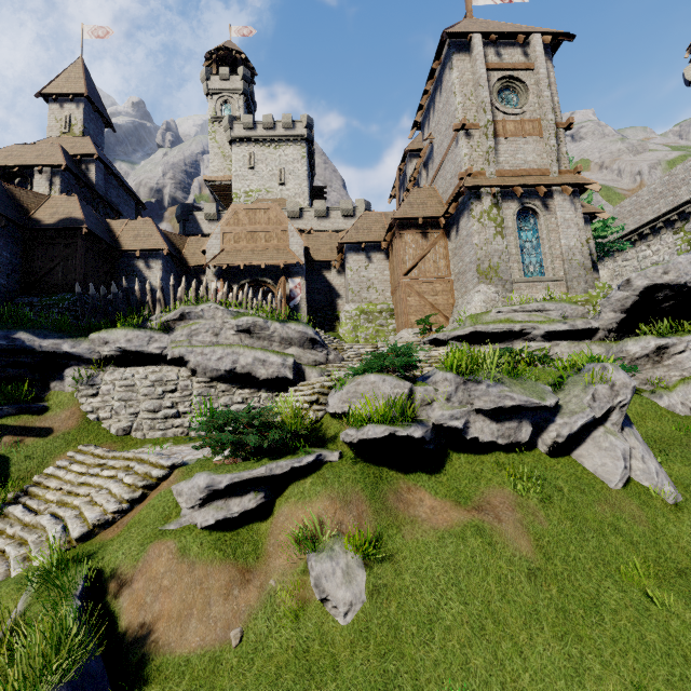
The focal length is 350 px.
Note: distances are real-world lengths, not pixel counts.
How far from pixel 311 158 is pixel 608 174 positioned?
7012 cm

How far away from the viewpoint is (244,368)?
43.6 ft

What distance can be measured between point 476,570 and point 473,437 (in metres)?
2.85

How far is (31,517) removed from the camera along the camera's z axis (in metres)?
8.66

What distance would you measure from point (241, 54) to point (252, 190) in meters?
23.4

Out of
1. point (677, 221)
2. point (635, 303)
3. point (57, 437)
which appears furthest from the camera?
point (677, 221)

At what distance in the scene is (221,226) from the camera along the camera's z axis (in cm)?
2303

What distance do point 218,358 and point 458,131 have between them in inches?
673

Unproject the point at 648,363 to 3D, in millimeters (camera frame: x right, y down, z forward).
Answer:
(10642, 626, 12141)

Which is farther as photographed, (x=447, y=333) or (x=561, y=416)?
(x=447, y=333)

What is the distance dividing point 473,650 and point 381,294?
19.5 meters

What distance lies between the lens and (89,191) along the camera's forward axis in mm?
25312

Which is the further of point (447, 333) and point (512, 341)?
point (447, 333)

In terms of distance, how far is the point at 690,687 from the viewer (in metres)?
4.78

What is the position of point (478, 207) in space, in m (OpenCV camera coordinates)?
(6.83, -7.05, 17.69)

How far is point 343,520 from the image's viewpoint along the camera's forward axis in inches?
265

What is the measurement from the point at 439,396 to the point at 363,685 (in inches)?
212

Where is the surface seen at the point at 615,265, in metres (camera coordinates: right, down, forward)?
(22.29, -6.63, 28.47)

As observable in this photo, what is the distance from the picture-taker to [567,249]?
17422mm

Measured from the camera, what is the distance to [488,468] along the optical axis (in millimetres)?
8211

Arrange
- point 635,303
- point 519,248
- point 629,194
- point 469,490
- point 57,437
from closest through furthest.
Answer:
1. point 469,490
2. point 57,437
3. point 635,303
4. point 519,248
5. point 629,194

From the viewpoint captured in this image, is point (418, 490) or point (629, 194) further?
point (629, 194)

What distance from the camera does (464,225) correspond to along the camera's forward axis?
1847cm
